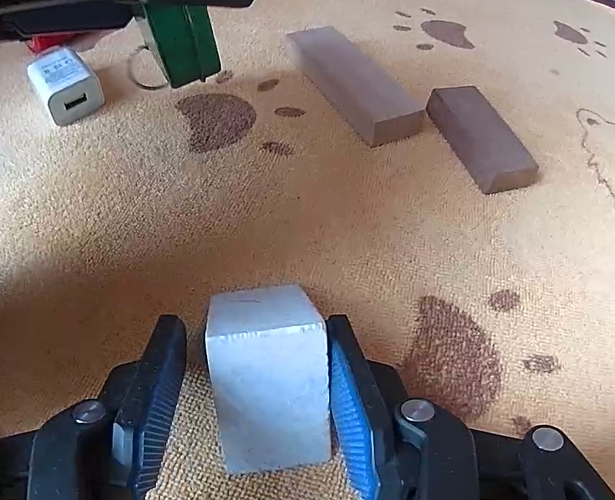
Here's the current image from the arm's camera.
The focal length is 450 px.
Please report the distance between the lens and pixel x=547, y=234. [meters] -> About 0.170 meters.
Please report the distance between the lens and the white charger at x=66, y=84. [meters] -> About 0.183 meters.
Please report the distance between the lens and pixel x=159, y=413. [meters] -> About 0.085 meters.
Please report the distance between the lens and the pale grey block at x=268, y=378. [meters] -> About 0.105 meters.
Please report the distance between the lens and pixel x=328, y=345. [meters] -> About 0.113 meters.
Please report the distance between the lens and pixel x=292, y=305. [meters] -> About 0.118 meters.
